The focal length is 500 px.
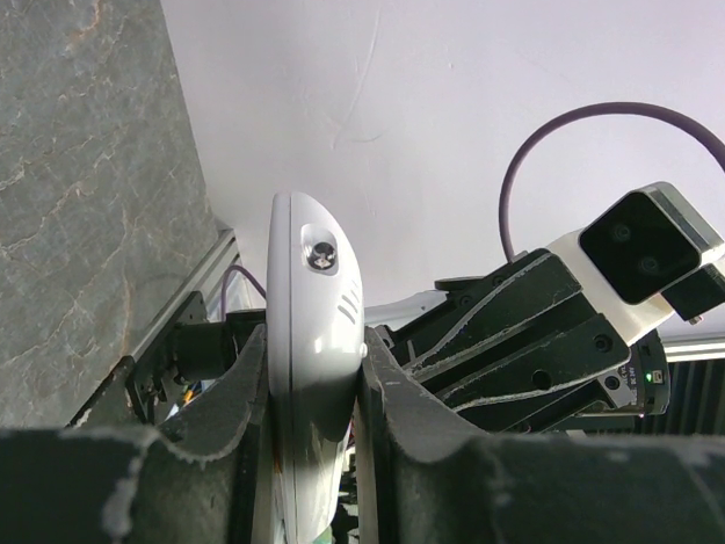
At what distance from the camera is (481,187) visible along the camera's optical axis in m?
0.769

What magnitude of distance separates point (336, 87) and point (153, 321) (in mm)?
418

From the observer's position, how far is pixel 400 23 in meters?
0.682

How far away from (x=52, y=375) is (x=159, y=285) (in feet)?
0.634

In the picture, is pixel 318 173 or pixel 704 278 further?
pixel 318 173

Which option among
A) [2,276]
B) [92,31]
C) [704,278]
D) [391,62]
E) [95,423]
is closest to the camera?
[704,278]

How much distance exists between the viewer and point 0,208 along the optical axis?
0.315 meters

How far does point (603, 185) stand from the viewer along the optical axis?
30.19 inches

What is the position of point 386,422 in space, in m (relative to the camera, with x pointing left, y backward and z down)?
(-0.004, -0.078, 0.023)

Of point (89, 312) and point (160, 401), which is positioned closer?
point (89, 312)

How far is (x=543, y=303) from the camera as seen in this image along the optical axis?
216 mm

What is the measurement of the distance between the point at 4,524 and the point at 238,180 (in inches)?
30.46

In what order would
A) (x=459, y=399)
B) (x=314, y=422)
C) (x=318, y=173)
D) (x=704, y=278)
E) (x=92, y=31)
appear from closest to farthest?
(x=314, y=422), (x=459, y=399), (x=704, y=278), (x=92, y=31), (x=318, y=173)

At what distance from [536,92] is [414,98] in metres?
0.169

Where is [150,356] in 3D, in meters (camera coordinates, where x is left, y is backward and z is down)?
(0.210, -0.479, 0.084)

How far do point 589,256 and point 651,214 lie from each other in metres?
0.030

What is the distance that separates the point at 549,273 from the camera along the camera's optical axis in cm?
22.2

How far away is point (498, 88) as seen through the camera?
0.713 metres

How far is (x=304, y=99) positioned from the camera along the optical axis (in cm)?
72.0

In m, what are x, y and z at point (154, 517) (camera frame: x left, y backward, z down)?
(0.015, -0.036, 0.018)

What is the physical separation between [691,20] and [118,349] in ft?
2.612

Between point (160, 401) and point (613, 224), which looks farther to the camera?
point (160, 401)

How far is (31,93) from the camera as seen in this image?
356 mm
